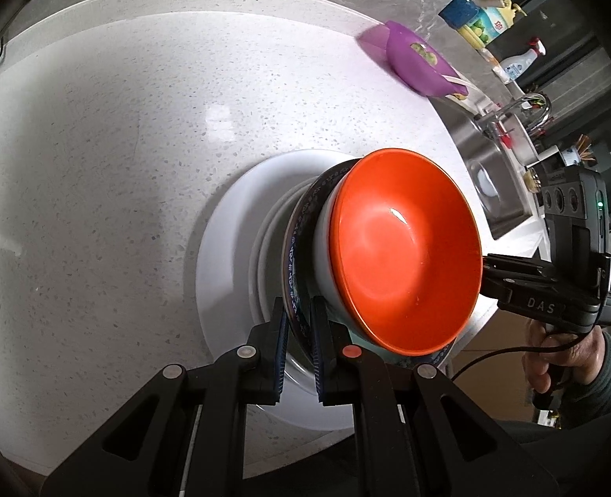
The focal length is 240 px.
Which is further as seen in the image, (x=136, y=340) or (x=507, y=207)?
(x=507, y=207)

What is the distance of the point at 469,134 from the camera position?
65.7 cm

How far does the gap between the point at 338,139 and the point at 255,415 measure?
10.00 inches

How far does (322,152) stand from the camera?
0.614 feet

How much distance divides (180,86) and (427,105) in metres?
0.43

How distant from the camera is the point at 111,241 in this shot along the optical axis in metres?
0.12

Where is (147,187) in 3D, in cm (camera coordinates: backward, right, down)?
(-14.2, -11.3, -4.3)

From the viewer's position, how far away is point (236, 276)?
14.2 centimetres

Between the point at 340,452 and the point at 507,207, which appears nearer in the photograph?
the point at 340,452

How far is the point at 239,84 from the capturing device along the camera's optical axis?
0.20m

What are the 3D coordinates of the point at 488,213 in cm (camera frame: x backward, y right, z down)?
(-77.2, 74.6, -14.0)

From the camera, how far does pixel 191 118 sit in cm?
16.8

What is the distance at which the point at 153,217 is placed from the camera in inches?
5.54

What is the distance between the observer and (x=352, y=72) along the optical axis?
28.9 centimetres

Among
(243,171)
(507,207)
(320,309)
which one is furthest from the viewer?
(507,207)

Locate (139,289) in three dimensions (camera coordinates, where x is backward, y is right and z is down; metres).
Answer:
(-0.126, -0.106, 0.027)

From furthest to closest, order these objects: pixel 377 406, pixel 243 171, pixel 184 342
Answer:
pixel 243 171 > pixel 184 342 > pixel 377 406

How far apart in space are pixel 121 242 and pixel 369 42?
1.842 feet

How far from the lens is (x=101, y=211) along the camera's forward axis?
0.12 metres

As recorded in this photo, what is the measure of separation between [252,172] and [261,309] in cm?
9.0

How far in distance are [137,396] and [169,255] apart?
107 millimetres

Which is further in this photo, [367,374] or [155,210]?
[155,210]

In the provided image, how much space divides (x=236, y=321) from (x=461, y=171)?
1.388 ft
